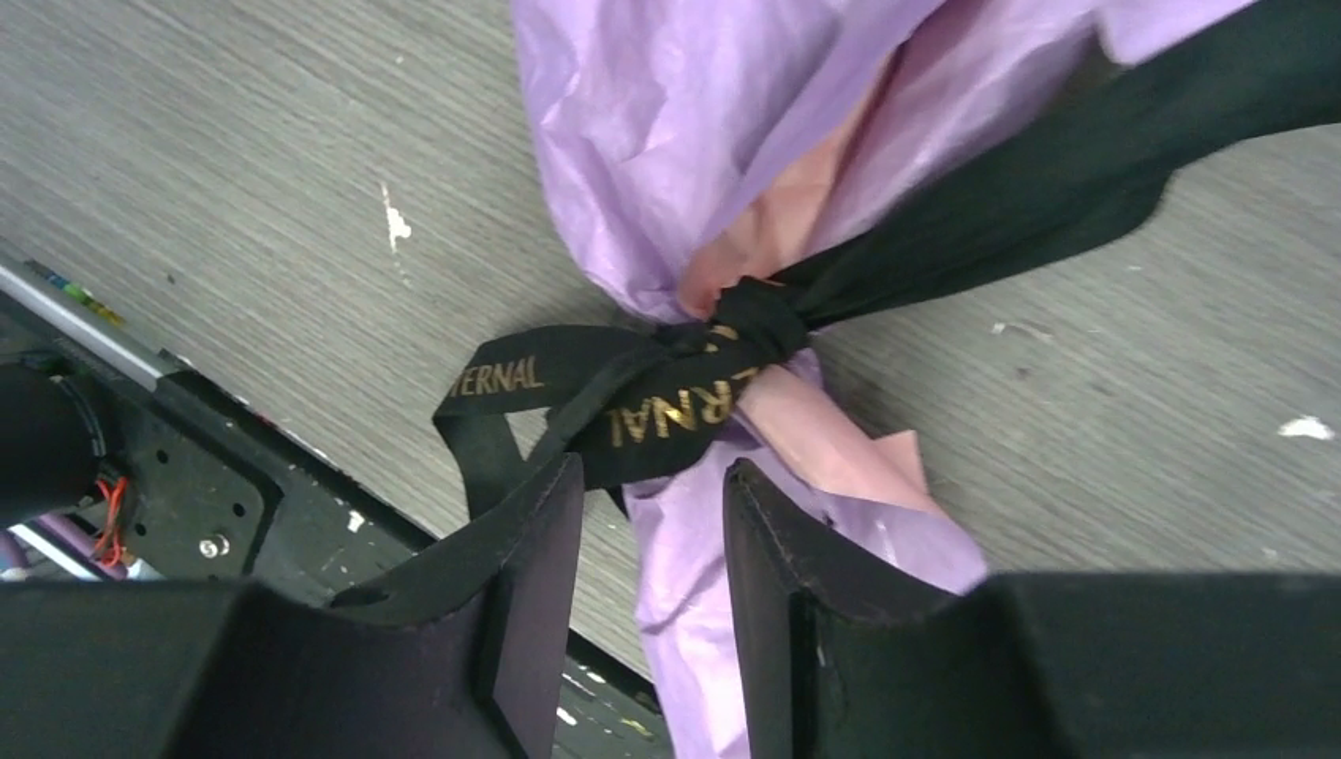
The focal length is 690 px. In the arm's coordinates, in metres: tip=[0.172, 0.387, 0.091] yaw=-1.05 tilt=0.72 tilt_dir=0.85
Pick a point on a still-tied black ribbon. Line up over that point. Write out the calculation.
Still-tied black ribbon: pixel (1058, 190)
Where the gripper would land: (666, 451)
Error right in the picture ~ 0.081 m
Error up in the picture ~ 0.059 m
Picture right, in the arm's axes = (cos(yaw), sin(yaw)) = (cos(-1.05), sin(-1.05)) = (0.498, -0.867)
Picture up, in the arm's axes = (-sin(yaw), cos(yaw)) = (0.867, 0.498)
Move = error right * picture right + error up * picture up = 0.081 * (0.498, -0.867) + 0.059 * (0.867, 0.498) = (0.091, -0.041) m
New position = tip + move = (0.172, 0.387) + (0.091, -0.041) = (0.263, 0.346) m
Length of the move = sqrt(0.091**2 + (-0.041)**2) = 0.100 m
Lined up before moving (within 0.02 m)? 0.100 >= 0.02, so no
